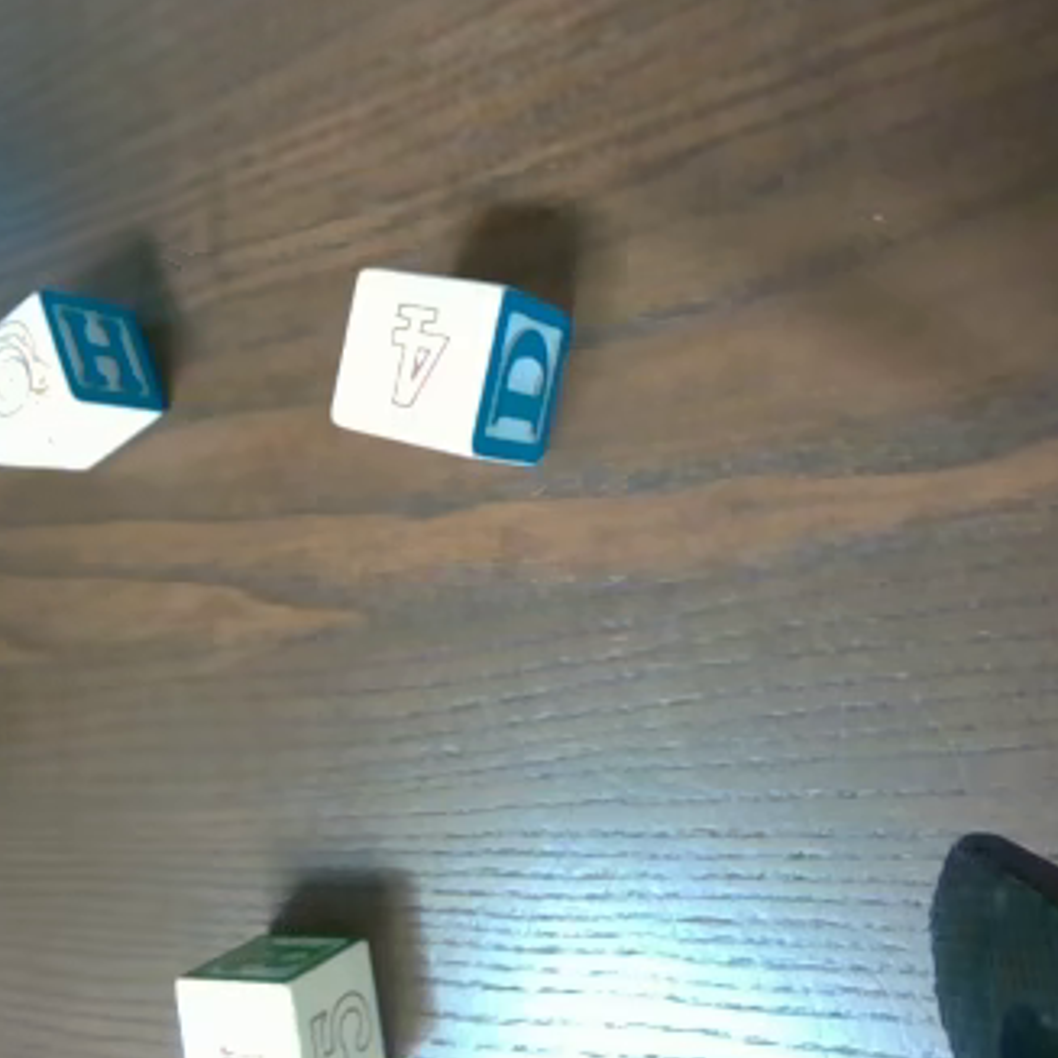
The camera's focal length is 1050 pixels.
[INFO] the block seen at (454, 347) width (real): 3 centimeters
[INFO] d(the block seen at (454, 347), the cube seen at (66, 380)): 10 centimeters
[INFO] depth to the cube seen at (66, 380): 23 centimeters
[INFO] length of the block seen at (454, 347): 4 centimeters
